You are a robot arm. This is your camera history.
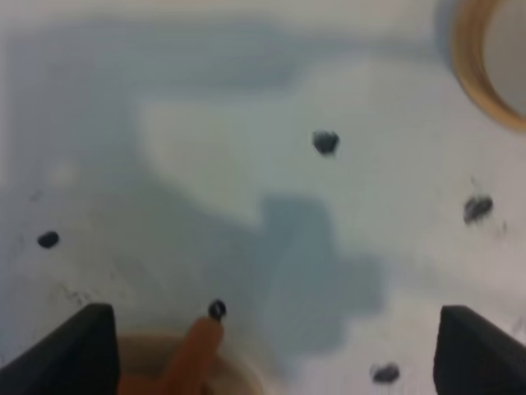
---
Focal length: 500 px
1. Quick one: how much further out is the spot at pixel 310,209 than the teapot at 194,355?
Depth difference is 3.1 cm.
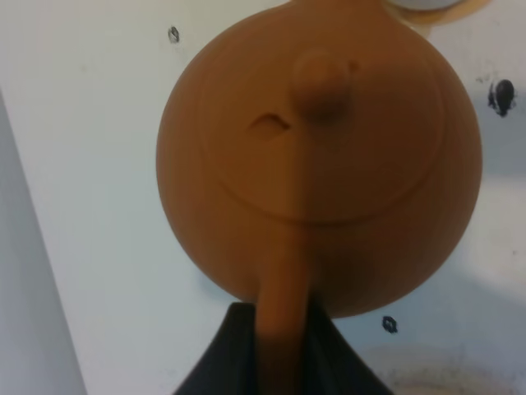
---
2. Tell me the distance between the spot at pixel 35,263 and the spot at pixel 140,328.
~12.9 cm
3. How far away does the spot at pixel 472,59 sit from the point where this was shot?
It's roughly 18.4 cm from the lens.
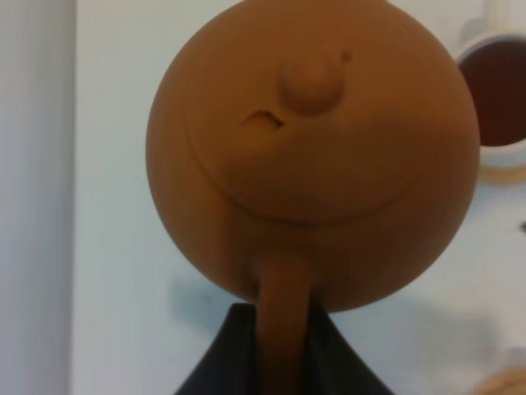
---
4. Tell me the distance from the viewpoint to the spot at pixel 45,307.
Its depth is about 42.3 cm.
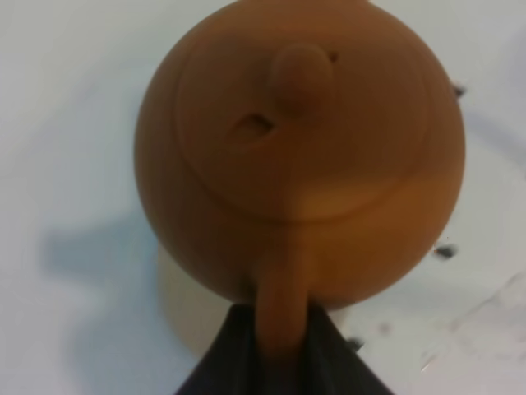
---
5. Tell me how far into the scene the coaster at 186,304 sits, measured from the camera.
Approximately 28.5 cm.
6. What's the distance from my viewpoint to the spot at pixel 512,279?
25.8 cm, roughly.
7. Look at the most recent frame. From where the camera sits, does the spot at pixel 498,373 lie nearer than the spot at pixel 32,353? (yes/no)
Yes
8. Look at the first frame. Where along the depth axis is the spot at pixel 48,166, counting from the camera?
I'd estimate 19.9 cm.
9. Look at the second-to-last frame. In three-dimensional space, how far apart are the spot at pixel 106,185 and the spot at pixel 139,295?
I get 9.3 cm.
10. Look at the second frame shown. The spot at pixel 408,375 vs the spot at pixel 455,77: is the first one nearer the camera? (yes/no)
No
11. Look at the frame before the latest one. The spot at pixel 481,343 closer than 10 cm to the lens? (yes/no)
No
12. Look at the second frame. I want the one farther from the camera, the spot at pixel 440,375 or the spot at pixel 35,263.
The spot at pixel 35,263, I'd say.
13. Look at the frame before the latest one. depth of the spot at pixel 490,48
The camera is 21.7 cm from the spot at pixel 490,48.
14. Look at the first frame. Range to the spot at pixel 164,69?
That's 19.6 cm.
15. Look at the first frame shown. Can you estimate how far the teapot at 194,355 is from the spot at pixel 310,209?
Best guess: 6.8 cm.
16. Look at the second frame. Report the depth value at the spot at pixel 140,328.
About 33.5 cm from the camera.
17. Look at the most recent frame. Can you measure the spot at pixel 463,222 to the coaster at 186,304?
15.8 cm
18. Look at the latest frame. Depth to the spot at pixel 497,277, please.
Estimated at 25.9 cm.
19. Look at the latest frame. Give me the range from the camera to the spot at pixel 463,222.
About 26.7 cm from the camera.
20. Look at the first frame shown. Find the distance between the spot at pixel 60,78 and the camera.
Around 19.9 cm.
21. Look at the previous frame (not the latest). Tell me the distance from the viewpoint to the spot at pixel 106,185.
It's 39.9 cm away.
